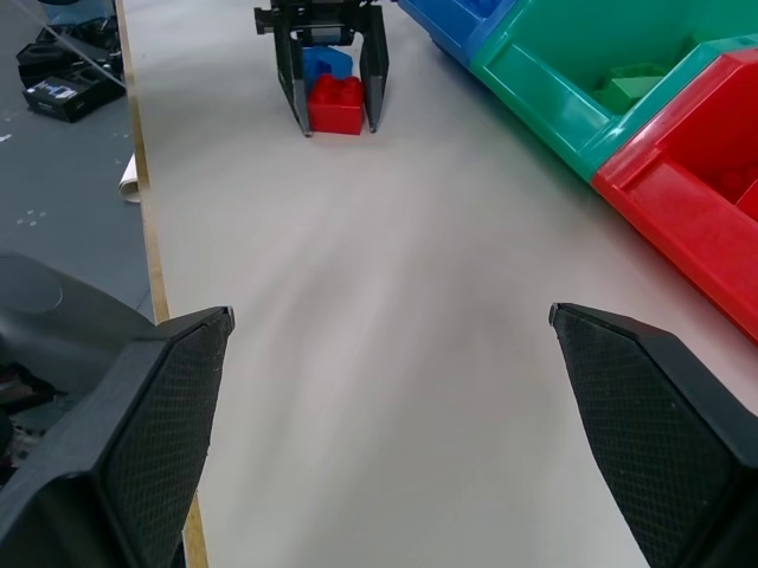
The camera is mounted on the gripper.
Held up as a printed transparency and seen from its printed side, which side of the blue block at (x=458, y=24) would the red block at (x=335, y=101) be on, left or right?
Left

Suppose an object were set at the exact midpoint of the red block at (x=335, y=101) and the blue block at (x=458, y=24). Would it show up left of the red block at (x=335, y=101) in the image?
No

